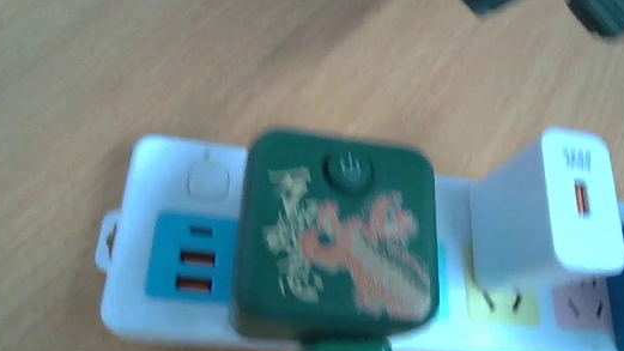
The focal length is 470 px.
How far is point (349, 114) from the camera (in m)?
0.249
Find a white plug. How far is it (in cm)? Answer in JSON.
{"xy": [545, 222], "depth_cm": 15.6}
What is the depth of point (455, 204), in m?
0.208
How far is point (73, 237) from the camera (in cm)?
19.6
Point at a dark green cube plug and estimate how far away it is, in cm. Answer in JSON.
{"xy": [338, 259], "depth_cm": 12.4}
